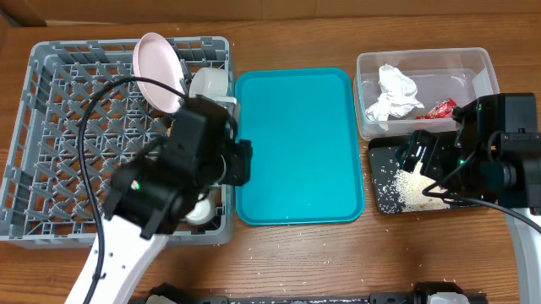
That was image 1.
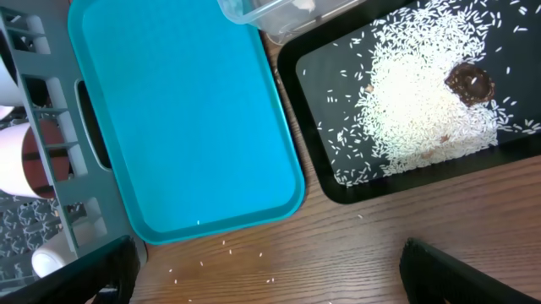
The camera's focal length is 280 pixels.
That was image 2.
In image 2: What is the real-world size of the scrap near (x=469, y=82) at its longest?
The maximum extent of the scrap near (x=469, y=82) is roughly 4.4 cm.
